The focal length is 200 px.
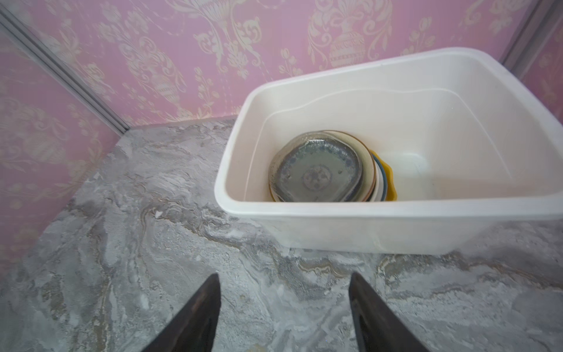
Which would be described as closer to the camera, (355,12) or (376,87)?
(376,87)

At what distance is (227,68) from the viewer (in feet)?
1.795

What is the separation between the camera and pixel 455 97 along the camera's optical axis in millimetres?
282

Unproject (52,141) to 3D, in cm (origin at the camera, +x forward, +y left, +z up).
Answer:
(63.0, 73.6, 8.9)

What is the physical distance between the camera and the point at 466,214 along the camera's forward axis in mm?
151

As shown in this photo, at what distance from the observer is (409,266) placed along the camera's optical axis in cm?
29.1

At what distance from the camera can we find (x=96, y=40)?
0.555m

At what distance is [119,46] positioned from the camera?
1.819ft

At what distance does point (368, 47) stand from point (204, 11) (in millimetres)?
381

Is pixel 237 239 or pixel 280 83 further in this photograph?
pixel 237 239

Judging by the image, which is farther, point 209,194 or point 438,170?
point 209,194

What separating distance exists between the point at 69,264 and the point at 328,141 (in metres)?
0.646

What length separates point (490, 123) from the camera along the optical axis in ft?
0.750

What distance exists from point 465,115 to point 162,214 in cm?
60.2

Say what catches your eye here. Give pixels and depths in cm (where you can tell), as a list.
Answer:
- smoky glass plate [317, 171]
- bin [366, 213]: 16.9 cm

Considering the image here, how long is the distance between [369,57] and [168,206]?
587 millimetres

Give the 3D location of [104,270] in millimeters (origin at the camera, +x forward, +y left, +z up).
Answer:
(427, 386, -201)

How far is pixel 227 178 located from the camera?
24.2 centimetres
